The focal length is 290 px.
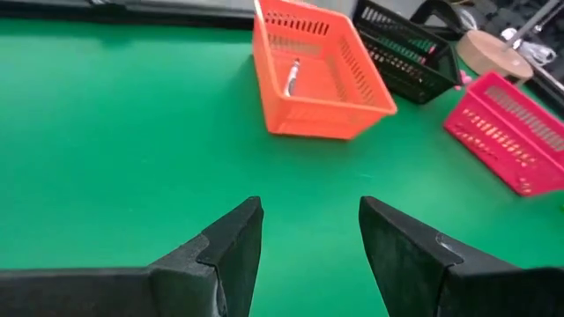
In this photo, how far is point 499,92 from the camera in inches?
15.00

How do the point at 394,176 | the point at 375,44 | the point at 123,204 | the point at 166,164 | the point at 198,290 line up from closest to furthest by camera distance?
the point at 198,290 → the point at 123,204 → the point at 166,164 → the point at 394,176 → the point at 375,44

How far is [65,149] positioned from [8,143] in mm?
31

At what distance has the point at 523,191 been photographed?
0.329 meters

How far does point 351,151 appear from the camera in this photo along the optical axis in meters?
0.287

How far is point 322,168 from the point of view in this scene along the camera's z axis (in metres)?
0.262

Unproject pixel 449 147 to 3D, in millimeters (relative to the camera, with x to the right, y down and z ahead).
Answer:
(203, -16, 348)

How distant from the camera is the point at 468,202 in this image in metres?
0.302

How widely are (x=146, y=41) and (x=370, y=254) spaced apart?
28.6 cm

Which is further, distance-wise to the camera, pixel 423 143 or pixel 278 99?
pixel 423 143

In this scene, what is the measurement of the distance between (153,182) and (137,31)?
176 mm

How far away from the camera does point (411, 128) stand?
1.131ft

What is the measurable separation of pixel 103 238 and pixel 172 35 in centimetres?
21.8

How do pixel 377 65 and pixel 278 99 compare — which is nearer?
pixel 278 99

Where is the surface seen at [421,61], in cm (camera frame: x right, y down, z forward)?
(19.9, -14.4, 41.0)

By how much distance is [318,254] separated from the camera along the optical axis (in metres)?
0.211

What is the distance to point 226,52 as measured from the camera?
1.016 feet

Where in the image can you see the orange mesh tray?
(318, 75)
